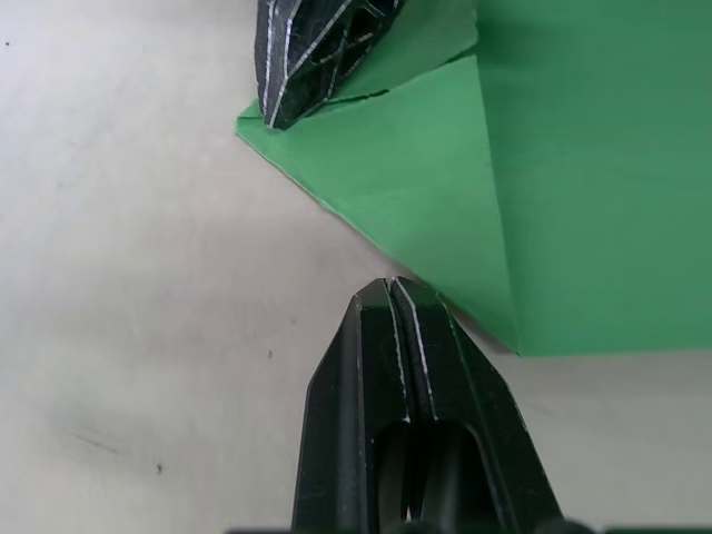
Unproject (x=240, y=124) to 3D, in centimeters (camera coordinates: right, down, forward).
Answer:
(-3.1, -3.8, 11.5)

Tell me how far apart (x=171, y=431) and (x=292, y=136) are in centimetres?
7.6

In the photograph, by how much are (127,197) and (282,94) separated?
51 mm

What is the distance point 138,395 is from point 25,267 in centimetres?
4.9

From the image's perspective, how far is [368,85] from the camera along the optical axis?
0.368 feet

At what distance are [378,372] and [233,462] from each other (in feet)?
0.16

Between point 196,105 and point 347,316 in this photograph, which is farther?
point 196,105

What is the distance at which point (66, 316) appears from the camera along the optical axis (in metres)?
0.11

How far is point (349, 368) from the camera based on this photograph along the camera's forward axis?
0.07m

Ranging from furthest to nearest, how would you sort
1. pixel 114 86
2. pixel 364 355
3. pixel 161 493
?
1. pixel 114 86
2. pixel 161 493
3. pixel 364 355

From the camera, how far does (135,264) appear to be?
0.11 meters

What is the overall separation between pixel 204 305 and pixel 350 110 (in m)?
0.06

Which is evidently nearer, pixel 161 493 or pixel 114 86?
pixel 161 493

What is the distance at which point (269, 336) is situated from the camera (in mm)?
101

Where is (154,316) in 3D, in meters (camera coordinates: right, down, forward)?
(-0.049, 0.012, 0.105)

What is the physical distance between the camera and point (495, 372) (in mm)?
69

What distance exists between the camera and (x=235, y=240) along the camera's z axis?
0.355 feet

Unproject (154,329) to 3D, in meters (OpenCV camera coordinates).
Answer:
(-0.048, 0.015, 0.104)

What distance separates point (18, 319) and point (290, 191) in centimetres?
7.6

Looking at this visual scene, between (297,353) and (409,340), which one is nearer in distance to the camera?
(409,340)

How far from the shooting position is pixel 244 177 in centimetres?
11.2

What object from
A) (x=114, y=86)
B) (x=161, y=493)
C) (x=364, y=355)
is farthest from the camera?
(x=114, y=86)

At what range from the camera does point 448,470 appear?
6.0 centimetres
